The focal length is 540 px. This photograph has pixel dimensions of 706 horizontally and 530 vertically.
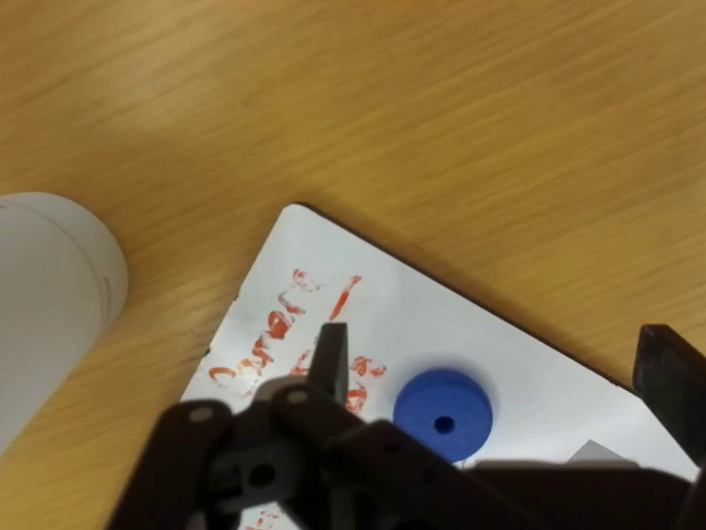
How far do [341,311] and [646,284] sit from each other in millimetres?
115

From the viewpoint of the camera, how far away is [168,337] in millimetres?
221

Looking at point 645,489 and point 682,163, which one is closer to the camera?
point 645,489

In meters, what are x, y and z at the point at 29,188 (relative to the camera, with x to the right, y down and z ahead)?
(-0.117, -0.028, 0.206)

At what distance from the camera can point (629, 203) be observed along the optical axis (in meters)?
0.186

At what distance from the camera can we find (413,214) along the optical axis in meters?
0.195

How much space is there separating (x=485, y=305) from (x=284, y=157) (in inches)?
3.64

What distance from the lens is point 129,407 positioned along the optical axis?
0.765 feet

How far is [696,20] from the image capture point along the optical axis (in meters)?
0.165

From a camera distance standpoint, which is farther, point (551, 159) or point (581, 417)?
point (581, 417)

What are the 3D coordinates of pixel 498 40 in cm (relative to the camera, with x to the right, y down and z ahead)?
(4.8, -7.3, 17.3)

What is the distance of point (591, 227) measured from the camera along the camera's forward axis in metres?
0.190

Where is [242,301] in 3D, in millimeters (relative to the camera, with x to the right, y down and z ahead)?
(-41, 14, 204)

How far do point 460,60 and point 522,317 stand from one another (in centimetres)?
9.7

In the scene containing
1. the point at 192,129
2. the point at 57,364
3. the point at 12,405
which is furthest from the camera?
the point at 192,129

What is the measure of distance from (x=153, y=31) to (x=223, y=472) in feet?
0.480

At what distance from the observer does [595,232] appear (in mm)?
191

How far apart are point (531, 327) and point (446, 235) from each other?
5.1 centimetres

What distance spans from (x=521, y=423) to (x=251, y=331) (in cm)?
11.3

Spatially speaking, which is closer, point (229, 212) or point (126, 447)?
point (229, 212)

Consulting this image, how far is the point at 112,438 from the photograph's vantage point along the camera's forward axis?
0.784 ft

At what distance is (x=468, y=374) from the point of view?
20.6 cm

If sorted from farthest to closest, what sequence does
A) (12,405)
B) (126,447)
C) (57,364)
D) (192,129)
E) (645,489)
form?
1. (126,447)
2. (192,129)
3. (57,364)
4. (12,405)
5. (645,489)
